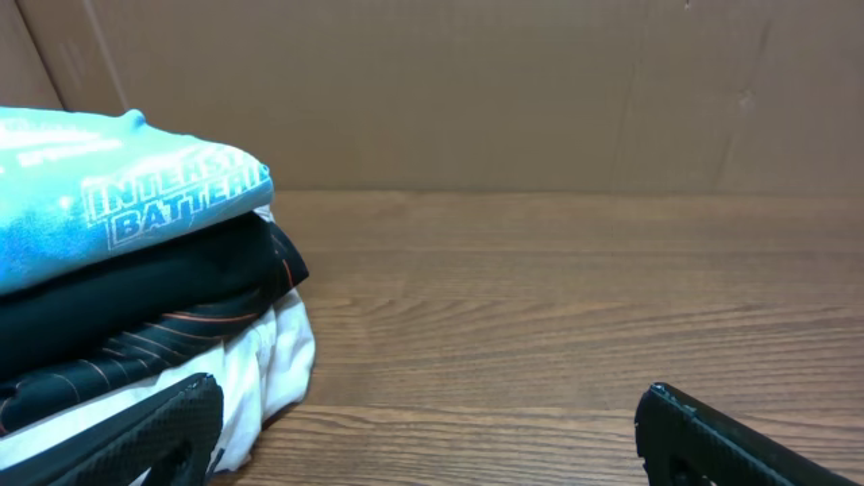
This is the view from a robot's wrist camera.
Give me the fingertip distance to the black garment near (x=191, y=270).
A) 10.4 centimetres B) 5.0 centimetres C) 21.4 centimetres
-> C
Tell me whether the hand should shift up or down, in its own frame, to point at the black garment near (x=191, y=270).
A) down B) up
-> A
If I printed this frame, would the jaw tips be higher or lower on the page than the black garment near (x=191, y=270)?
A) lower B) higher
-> A
